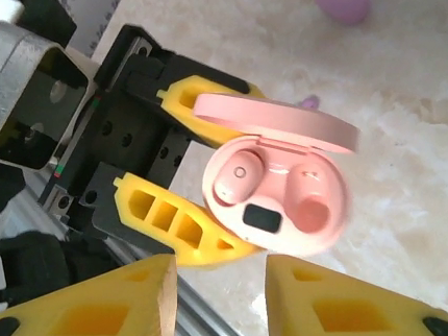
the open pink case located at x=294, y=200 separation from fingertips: 63 mm
